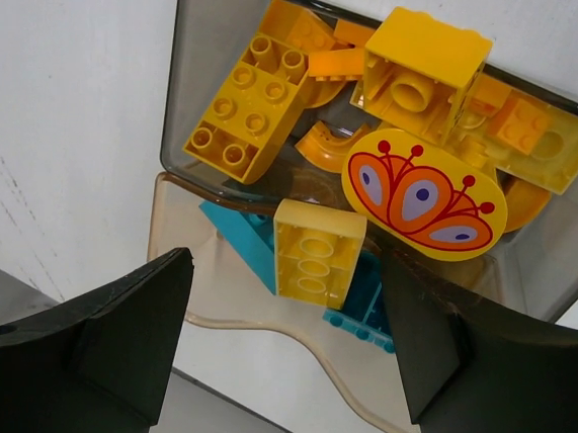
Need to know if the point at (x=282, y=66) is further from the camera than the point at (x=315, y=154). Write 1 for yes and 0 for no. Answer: 0
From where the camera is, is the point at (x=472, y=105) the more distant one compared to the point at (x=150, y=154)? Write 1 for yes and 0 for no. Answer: 0
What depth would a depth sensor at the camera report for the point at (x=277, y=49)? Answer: 17.3cm.
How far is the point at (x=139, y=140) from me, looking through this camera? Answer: 25.1cm.
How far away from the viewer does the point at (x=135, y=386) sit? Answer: 10.2cm.
